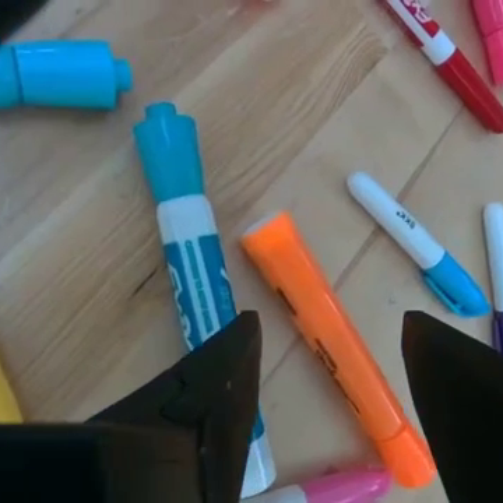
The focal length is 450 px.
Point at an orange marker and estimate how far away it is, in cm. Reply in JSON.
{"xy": [274, 245], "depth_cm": 14.9}
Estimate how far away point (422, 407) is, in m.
0.095
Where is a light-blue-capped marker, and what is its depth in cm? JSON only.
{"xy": [446, 277], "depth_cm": 19.1}
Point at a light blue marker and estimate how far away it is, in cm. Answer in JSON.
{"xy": [45, 71], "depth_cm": 11.8}
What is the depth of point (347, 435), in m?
0.175
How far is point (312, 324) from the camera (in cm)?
15.6
